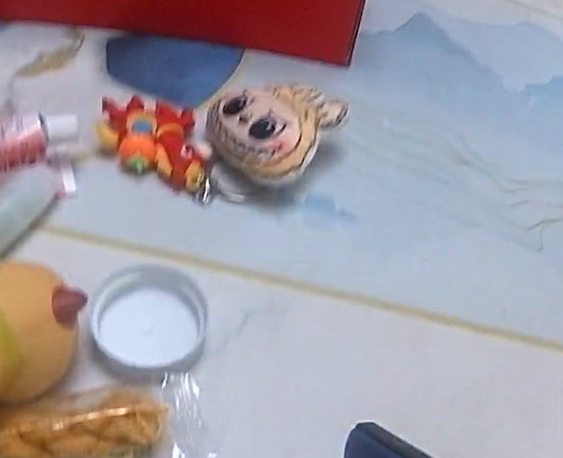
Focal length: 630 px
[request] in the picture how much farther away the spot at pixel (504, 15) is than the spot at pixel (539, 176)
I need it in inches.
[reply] Roughly 4.1in.
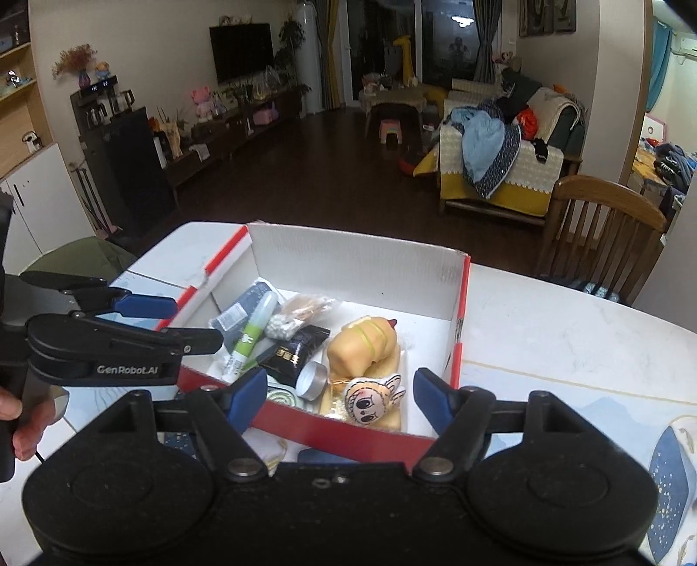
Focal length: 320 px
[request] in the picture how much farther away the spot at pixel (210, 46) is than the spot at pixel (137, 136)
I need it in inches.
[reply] Roughly 22.8in.
